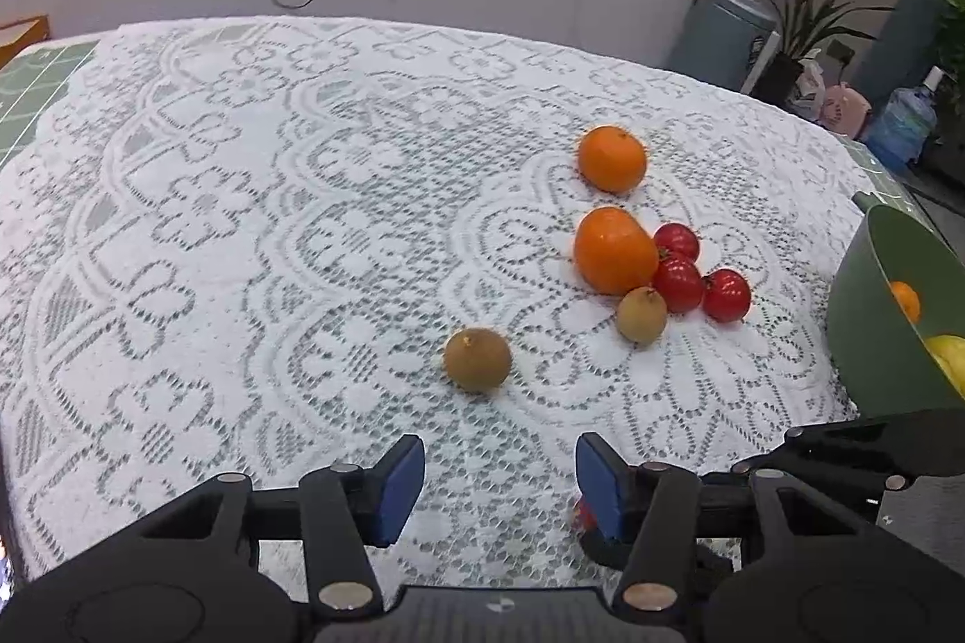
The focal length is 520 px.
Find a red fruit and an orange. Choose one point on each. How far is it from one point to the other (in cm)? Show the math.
Red fruit: at (726, 302), depth ≈ 27.4 cm
Orange: at (614, 252), depth ≈ 25.1 cm
Difference across the image ≈ 7.5 cm
Depth difference = 27.4 − 25.1 = 2.3 cm
Straight-line distance = √(difference across the image² + depth difference²) = √(7.5² + 2.3²) = 7.8 cm
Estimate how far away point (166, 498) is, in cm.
15.9
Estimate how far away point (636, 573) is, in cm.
6.7
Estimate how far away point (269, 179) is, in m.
0.27
